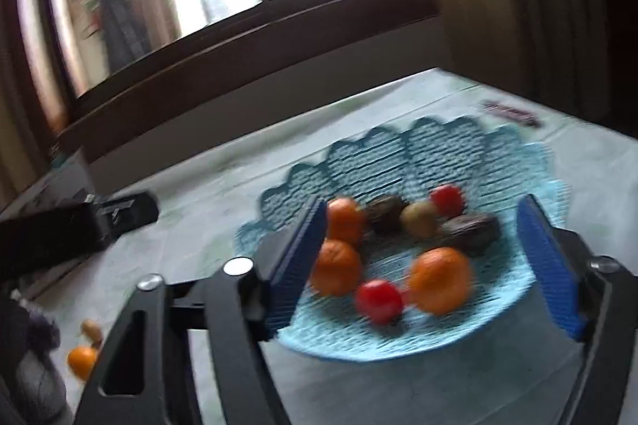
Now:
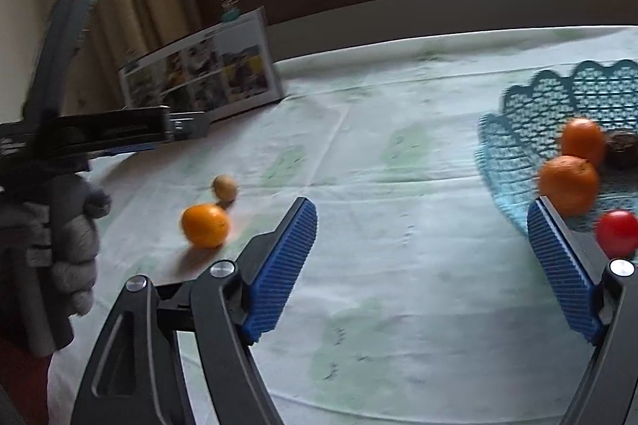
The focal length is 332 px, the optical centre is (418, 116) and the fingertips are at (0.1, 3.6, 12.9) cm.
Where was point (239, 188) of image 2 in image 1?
[103, 327]
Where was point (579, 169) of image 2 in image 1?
[331, 254]
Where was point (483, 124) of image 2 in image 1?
[239, 234]
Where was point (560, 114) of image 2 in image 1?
[322, 199]
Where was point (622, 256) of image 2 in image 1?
[387, 321]
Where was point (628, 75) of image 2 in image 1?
[382, 140]
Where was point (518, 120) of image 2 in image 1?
[279, 219]
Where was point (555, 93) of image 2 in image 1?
[313, 182]
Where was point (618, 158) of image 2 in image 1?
[381, 226]
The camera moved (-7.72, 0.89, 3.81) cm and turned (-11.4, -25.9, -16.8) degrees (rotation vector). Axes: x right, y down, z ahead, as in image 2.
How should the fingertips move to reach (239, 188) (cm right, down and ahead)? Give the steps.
In image 1: (103, 327)
Lens distortion: too large to triangulate
Estimated depth: about 28.6 cm
Right of the camera: about -17.5 cm
Down from the camera: about 7.0 cm
From the fingertips = (right, down, depth) - fingertips = (-17.5, 7.0, 28.6) - (0.1, 3.6, 12.9) = (-17.6, 3.4, 15.7) cm
Between the fingers? no
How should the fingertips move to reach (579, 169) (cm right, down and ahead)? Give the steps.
In image 1: (331, 254)
Lens distortion: too large to triangulate
Estimated depth: about 17.8 cm
Right of the camera: about 9.5 cm
Down from the camera: about 3.1 cm
From the fingertips = (right, down, depth) - fingertips = (9.5, 3.1, 17.8) - (0.1, 3.6, 12.9) = (9.4, -0.5, 4.9) cm
Between the fingers? no
